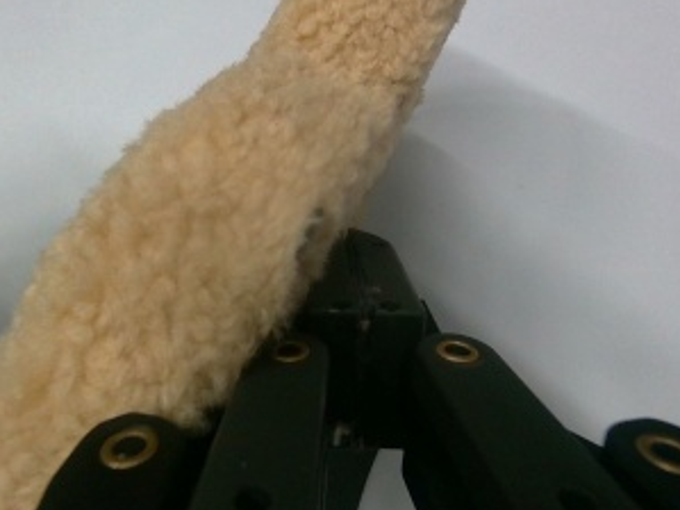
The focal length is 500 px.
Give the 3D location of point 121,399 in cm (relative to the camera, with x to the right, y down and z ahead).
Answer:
(-2.6, 1.7, 5.7)

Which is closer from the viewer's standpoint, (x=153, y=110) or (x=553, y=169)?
(x=553, y=169)

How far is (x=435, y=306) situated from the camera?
7.22 inches

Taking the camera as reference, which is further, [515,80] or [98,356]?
[515,80]

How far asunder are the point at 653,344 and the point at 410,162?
0.359 feet

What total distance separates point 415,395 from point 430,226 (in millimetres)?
134

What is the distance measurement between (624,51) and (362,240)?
7.91 inches

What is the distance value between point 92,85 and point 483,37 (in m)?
0.21

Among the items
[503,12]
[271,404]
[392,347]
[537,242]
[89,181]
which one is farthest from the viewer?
[503,12]

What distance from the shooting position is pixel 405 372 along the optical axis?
0.08 metres

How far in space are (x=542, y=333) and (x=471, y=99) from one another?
4.43 inches

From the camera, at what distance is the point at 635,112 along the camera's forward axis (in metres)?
0.22

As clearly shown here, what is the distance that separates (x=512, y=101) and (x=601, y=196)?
5.9 centimetres

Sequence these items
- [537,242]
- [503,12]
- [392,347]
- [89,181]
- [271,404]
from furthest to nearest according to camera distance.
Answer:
1. [503,12]
2. [89,181]
3. [537,242]
4. [392,347]
5. [271,404]

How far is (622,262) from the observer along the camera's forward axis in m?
0.19

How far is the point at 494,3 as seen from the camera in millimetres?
262

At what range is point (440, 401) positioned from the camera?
0.213 feet

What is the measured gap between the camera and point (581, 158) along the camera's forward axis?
211 millimetres

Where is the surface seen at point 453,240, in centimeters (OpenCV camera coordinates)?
(4.3, -0.6, 19.6)

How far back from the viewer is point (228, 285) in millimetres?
75

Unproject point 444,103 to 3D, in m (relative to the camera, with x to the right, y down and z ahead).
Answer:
(0.047, -0.069, 0.230)

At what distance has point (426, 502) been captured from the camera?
7.1 cm

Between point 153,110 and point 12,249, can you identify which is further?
point 153,110
